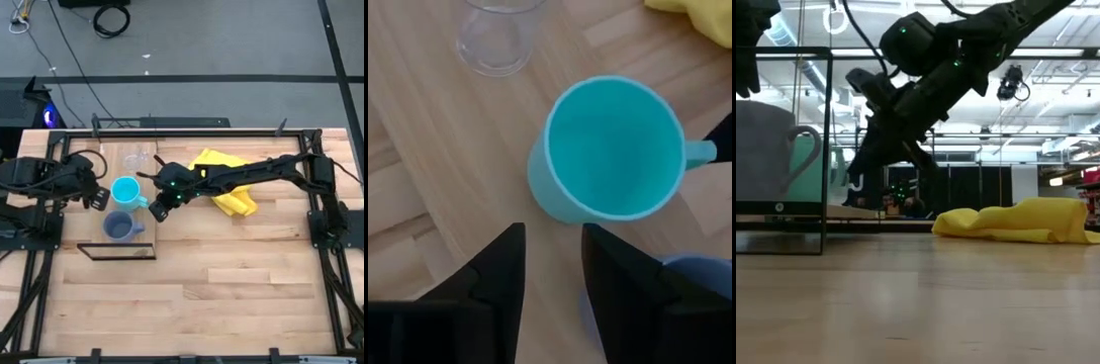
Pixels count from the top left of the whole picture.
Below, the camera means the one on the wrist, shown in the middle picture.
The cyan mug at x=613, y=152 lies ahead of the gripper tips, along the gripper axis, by 0.160m.
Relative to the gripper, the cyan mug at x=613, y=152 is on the right.
